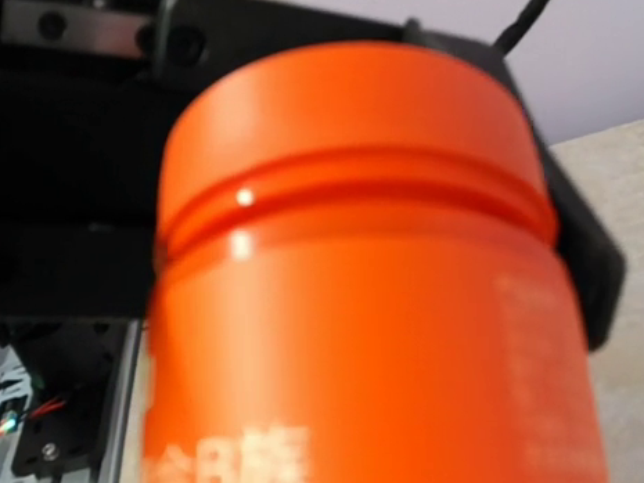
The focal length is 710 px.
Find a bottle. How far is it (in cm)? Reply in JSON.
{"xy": [371, 392], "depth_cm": 5.5}
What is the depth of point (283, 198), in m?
0.066
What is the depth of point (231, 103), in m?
0.075
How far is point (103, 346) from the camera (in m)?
0.537
